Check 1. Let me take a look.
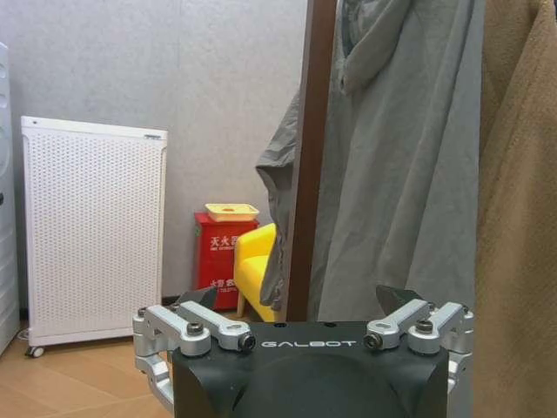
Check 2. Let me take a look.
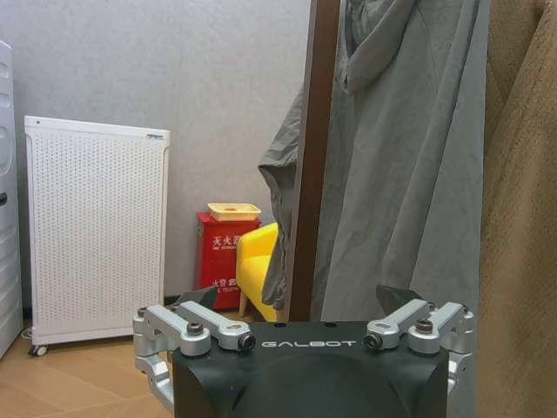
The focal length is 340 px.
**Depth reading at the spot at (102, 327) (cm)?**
155 centimetres

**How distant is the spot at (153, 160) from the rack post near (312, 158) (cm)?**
115 centimetres

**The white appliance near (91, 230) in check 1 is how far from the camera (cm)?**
142 centimetres

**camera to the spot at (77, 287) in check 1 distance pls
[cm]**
144 centimetres

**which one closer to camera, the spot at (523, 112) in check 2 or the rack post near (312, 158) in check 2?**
The spot at (523, 112) in check 2

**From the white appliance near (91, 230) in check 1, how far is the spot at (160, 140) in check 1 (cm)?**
48 centimetres

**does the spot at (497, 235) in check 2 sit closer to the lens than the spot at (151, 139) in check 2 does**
Yes

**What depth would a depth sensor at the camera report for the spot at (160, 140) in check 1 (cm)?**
149 centimetres

